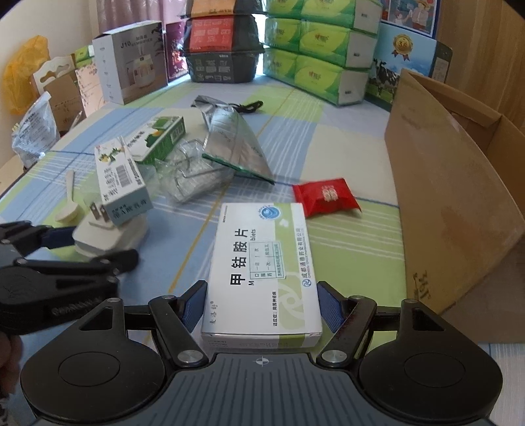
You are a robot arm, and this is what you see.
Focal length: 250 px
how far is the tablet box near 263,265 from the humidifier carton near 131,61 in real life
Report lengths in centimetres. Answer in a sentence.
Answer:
A straight line from the humidifier carton near 131,61 to the tablet box near 263,265 would be 54.3 cm long.
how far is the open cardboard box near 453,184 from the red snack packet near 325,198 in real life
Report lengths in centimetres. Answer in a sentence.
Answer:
A straight line from the red snack packet near 325,198 to the open cardboard box near 453,184 would be 12.6 cm long.
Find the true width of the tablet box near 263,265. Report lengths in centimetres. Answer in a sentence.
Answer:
The tablet box near 263,265 measures 6.1 cm across.
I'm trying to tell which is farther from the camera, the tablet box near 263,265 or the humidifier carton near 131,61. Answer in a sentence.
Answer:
Looking at the tablet box near 263,265 and the humidifier carton near 131,61, the one further back is the humidifier carton.
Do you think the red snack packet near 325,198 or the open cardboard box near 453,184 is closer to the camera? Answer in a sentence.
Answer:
Between the open cardboard box near 453,184 and the red snack packet near 325,198, the nearer to the camera turns out to be the open cardboard box.
